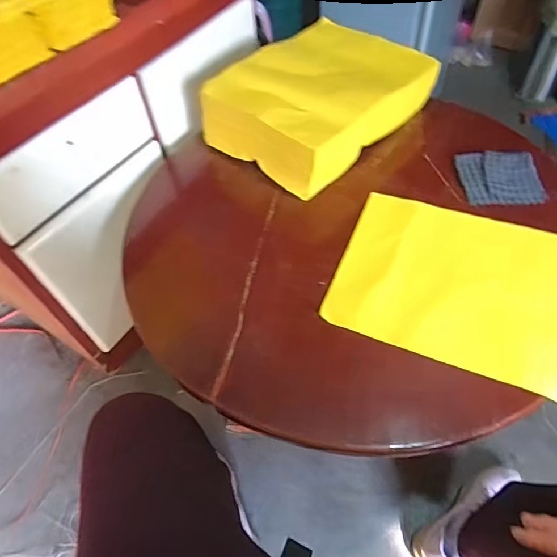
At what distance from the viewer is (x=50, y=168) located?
0.703m

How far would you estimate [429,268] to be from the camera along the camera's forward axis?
0.646 metres

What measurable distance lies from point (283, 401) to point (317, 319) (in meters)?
0.123

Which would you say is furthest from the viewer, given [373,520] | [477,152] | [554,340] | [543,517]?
[373,520]

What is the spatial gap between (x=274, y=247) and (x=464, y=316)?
0.296 meters

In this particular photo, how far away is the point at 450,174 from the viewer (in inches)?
30.36

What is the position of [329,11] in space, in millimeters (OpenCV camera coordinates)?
(166, -875, 1421)

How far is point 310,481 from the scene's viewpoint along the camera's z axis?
944 millimetres

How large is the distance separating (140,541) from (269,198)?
0.534m

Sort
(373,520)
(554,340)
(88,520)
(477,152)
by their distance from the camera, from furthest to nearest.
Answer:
(373,520) > (477,152) > (554,340) > (88,520)

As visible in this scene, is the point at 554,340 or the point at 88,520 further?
the point at 554,340

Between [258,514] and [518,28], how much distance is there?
6.330ft

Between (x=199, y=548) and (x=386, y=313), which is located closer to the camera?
(x=199, y=548)

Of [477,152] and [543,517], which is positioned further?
[477,152]

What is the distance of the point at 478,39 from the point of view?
5.973 ft

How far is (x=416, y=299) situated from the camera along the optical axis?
62.2 cm

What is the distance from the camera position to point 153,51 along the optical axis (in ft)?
2.511

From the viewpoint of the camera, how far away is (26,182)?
67.8 centimetres

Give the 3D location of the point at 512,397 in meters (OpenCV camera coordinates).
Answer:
(0.286, 0.145, 0.532)

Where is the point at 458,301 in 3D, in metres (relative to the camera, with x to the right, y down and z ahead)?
(0.255, 0.033, 0.616)

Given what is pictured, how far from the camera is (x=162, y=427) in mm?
537

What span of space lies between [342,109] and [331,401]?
0.473 meters

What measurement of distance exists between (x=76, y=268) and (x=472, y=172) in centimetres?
74.6
